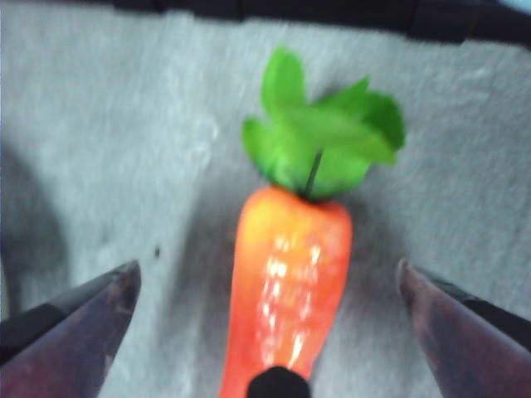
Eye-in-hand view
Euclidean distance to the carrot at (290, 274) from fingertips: 0.7 inches
